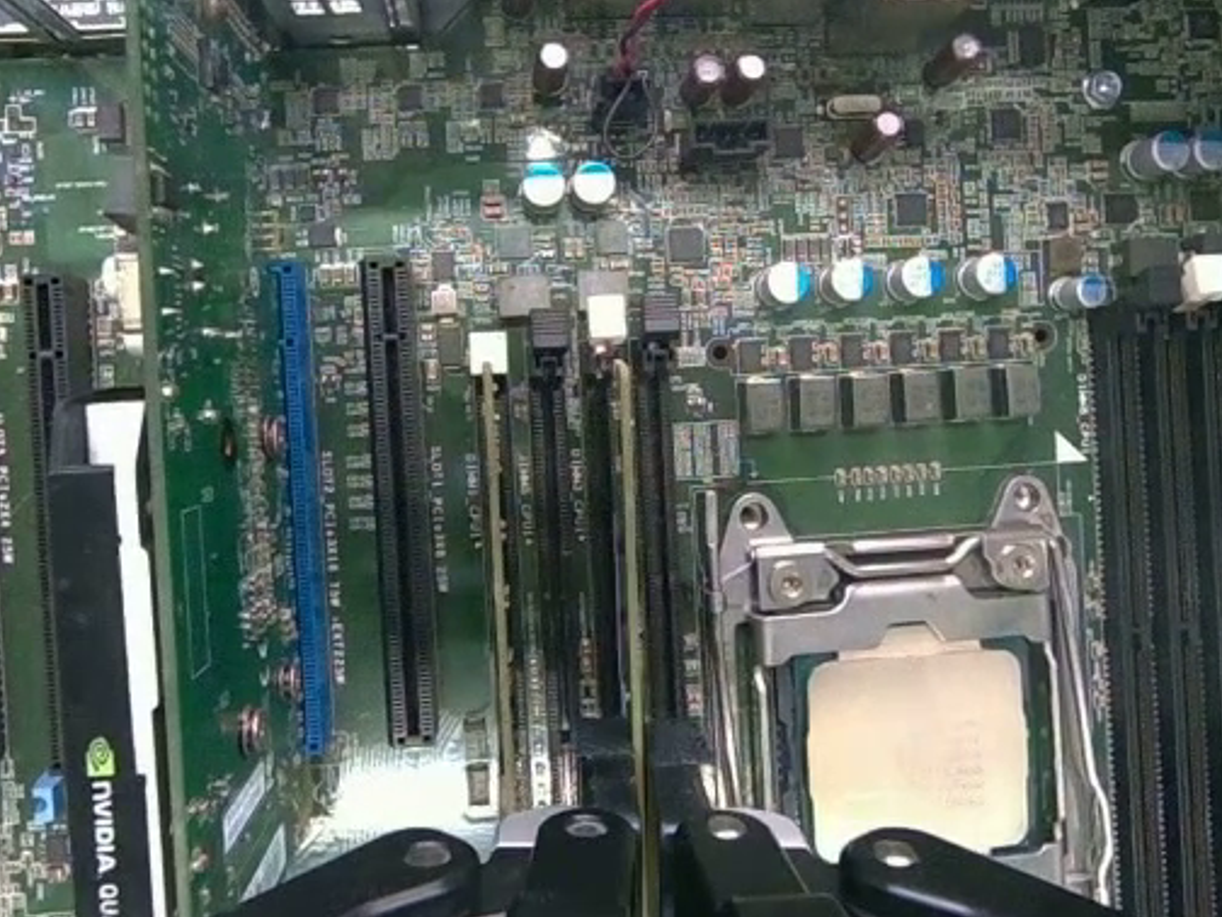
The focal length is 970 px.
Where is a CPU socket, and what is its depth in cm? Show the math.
Position in the image: (917, 731)
Endpoints: (711, 707), (1086, 683)
Apparent size = √((1086 - 711)² + (707 - 683)²) = 376 px
Physical size ≈ 7.5 cm
Depth = focal length × physical size / apparent size = 970 × 7.5 / 376 = 19.3 cm
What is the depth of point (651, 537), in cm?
18.3
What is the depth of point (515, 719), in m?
0.181
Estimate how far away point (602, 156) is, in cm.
18.7
